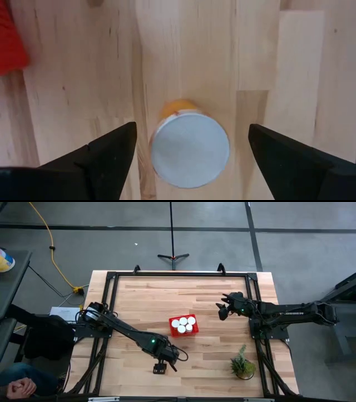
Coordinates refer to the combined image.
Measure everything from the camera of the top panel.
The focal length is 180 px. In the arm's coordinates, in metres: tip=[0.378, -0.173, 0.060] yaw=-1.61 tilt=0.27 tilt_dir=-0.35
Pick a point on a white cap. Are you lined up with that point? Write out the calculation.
White cap: at (189, 149)
Spot straight below the gripper: (195, 133)
Error right in the image: about -0.005 m
Error up in the image: about -0.007 m
Image right, in the arm's axes = (cos(yaw), sin(yaw)) = (cos(-1.61), sin(-1.61)) = (-0.039, -0.999)
Image up, in the arm's axes = (-sin(yaw), cos(yaw)) = (0.999, -0.039)
Move = error right * image right + error up * image up = -0.005 * (-0.039, -0.999) + (-0.007) * (0.999, -0.039) = (-0.007, 0.005) m
New position = tip + move = (0.378, -0.173) + (-0.007, 0.005) = (0.371, -0.168) m
Distance to move = sqrt((-0.007)^2 + 0.005^2) = 0.009 m
Lined up (within 0.02 m)? 0.009 < 0.02, so yes
